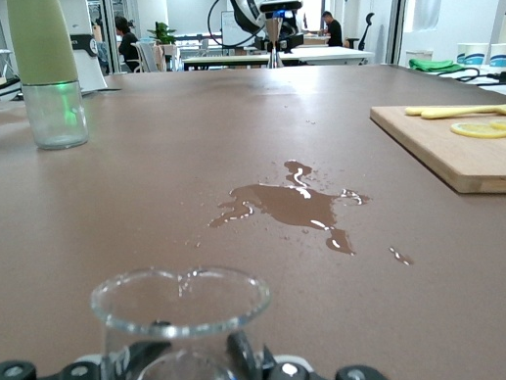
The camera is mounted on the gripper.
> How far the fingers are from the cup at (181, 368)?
4.2 cm
